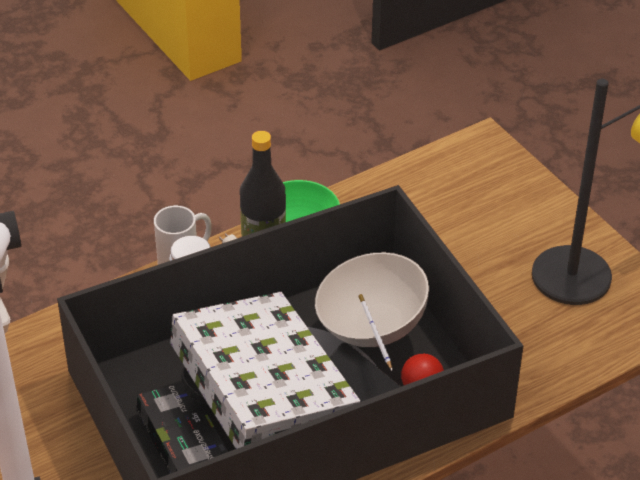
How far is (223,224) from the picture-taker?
3.819 meters

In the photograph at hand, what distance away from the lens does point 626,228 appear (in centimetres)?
381.7

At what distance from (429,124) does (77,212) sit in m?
0.908

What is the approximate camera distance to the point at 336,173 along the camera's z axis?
3949 millimetres

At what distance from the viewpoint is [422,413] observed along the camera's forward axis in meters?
2.452

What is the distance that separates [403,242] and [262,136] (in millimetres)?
325

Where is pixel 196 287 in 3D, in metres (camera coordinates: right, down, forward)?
(-0.200, 0.077, 2.638)

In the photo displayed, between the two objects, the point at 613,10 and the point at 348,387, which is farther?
the point at 613,10

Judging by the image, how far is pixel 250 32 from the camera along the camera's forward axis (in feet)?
14.272

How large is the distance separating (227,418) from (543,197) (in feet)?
2.768

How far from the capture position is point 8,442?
2.264 meters

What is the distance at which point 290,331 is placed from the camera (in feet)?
8.282

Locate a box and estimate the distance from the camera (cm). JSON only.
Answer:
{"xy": [258, 367], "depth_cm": 244.6}

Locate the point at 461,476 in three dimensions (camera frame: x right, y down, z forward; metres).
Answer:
(0.286, 0.478, 3.295)

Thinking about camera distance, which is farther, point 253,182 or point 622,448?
point 622,448

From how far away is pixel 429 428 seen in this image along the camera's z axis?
2.487 m

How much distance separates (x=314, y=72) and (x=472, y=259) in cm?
150.3
